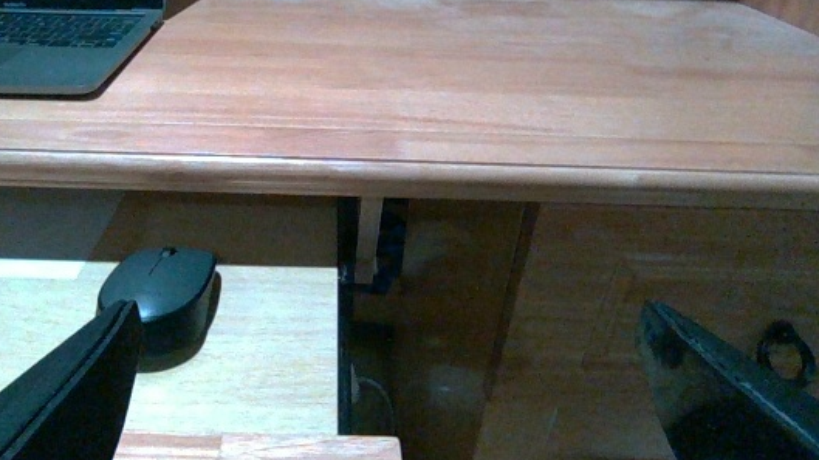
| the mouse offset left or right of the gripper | Left 4 inches |
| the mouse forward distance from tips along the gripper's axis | 7 inches |
